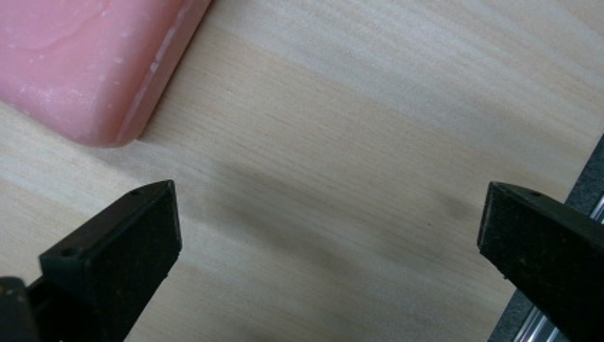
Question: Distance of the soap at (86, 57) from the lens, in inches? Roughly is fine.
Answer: 3 in.

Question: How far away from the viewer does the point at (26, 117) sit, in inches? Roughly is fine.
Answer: 4 in.

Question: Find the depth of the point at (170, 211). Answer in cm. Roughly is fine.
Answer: 8 cm.

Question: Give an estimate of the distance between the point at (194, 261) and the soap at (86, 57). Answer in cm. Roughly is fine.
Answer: 7 cm.

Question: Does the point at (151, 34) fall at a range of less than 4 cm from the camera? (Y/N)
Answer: N.

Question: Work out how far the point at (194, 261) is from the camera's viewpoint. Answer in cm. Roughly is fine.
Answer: 11 cm.

